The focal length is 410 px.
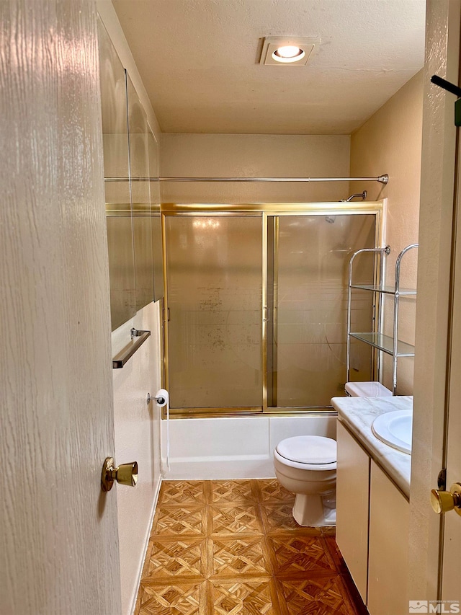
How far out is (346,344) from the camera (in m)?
2.93

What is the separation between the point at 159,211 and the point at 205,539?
177cm

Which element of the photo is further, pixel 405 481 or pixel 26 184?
pixel 405 481

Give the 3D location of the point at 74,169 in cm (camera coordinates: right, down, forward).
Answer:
(-25, -22, 65)

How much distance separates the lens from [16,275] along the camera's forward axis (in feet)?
1.49

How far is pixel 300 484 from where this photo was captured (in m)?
2.23

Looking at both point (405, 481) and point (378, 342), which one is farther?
point (378, 342)

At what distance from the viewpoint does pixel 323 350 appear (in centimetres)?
300

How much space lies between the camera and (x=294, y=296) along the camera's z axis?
116 inches

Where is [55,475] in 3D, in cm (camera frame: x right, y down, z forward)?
(-24, 23, 55)

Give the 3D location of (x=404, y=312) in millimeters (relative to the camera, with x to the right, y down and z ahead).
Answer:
(978, 28, 2289)

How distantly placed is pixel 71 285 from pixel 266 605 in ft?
5.75

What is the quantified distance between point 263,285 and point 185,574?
1.76m

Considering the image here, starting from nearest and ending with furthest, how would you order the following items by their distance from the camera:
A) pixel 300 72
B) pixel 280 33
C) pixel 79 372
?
pixel 79 372, pixel 280 33, pixel 300 72

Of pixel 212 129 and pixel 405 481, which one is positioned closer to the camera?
pixel 405 481

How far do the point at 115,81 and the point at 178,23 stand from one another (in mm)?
735

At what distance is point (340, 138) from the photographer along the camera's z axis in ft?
10.5

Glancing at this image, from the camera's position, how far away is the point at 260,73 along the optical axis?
6.90ft

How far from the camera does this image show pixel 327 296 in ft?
9.70

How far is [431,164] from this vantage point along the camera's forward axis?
2.96 feet

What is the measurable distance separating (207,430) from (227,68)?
88.0 inches

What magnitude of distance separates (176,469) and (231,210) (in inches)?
72.7

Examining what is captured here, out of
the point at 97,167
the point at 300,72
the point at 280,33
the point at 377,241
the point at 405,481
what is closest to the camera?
the point at 97,167
